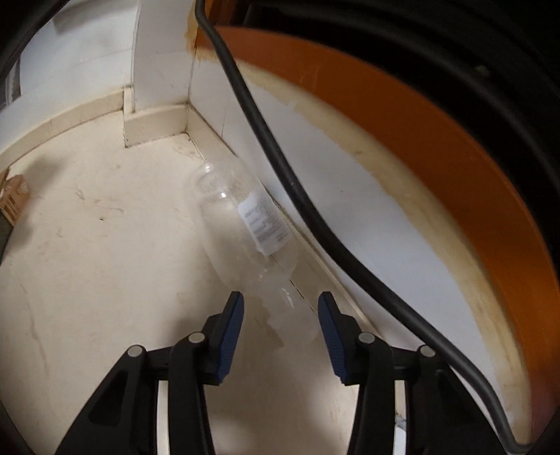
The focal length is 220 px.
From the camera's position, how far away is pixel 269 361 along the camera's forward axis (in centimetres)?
13.2

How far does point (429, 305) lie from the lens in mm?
95

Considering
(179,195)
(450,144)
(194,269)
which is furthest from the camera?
(179,195)

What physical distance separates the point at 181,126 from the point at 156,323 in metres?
0.261

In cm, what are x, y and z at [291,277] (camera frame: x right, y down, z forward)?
(0.8, 3.0, 17.1)

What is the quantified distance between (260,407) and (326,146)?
6.65 inches

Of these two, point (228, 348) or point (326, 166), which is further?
point (326, 166)

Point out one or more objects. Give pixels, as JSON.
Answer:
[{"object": "black cable", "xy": [280, 158]}, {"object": "clear bottle", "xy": [245, 224]}]

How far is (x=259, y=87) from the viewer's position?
12.5 cm

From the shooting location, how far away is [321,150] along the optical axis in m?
0.114

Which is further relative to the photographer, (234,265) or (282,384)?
(234,265)

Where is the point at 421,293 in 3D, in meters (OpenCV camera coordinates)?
(0.078, 0.029, 0.098)

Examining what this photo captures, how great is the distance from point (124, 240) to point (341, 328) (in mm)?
174

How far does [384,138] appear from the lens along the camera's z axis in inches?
3.27

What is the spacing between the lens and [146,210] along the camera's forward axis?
0.167m

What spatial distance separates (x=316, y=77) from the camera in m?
0.092

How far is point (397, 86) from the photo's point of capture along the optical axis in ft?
0.216

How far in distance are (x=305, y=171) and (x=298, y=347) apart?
12.2 cm
